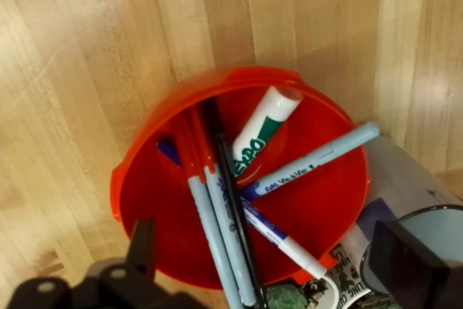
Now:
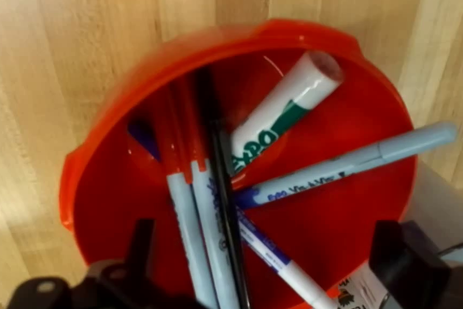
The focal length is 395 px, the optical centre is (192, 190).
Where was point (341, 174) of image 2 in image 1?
[311, 167]
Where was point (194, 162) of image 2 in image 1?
[206, 167]
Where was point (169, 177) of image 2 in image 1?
[189, 179]
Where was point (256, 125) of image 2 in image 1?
[247, 136]
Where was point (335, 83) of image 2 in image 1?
[295, 102]
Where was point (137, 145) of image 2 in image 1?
[165, 158]
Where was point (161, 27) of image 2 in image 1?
[175, 70]
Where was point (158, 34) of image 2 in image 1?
[173, 76]
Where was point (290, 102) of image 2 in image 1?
[267, 118]
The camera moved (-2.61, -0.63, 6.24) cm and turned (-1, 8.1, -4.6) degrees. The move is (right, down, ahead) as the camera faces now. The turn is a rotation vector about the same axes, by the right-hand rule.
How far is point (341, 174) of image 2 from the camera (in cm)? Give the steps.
Match in image 1: (311, 167)
Lens distortion: small
With the camera's turn undone = (311, 167) rotated by (1, -8.1, 4.6) degrees = (254, 168)
Parallax in x = 254 - 341 = -87 px
Pixels from centre = 254 - 192 = 62 px
Depth = (focal length * move right - pixels from centre * move ahead) / parallax = (395 * (-2.61) - 62 * 6.24) / (-87) = (-1030.95 - 386.88) / (-87) = -1417.83 / (-87) = 16.3 cm
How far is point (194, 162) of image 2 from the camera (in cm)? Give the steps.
Match in image 1: (206, 167)
Lens distortion: small
With the camera's turn undone = (206, 167) rotated by (1, -8.1, 4.6) degrees = (152, 159)
Parallax in x = 152 - 194 = -42 px
Pixels from centre = 152 - 192 = -40 px
Depth = (focal length * move right - pixels from centre * move ahead) / parallax = (395 * (-2.61) - (-40) * 6.24) / (-42) = (-1030.95 - (-249.6)) / (-42) = -781.35 / (-42) = 18.6 cm
